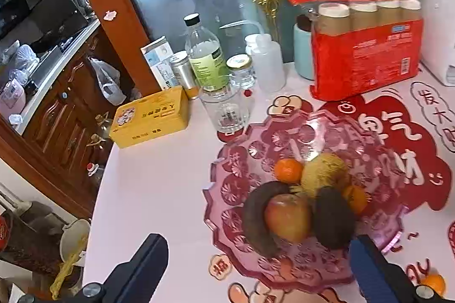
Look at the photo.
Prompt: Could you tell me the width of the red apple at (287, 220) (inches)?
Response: 2.3in wide.

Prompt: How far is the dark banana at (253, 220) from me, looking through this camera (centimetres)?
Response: It's roughly 33.2cm from the lens.

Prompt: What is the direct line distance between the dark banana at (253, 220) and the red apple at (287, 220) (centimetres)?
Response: I'd say 4.6cm.

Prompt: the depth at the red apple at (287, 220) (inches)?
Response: Maybe 12.4in.

